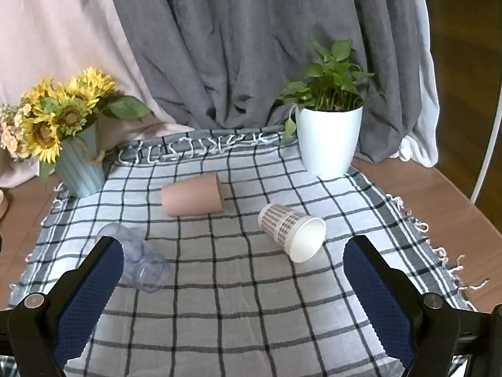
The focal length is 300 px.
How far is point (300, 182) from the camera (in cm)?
60.2
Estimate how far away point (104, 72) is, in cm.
63.1
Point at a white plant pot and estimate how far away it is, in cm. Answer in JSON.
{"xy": [328, 136], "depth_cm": 55.0}
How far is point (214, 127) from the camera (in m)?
0.75
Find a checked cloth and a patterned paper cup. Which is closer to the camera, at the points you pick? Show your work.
Checked cloth: at (251, 342), depth ≈ 31.6 cm
Patterned paper cup: at (299, 233), depth ≈ 39.7 cm
Depths: 31.6 < 39.7
Answer: checked cloth
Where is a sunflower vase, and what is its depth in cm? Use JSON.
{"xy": [78, 166], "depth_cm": 58.4}
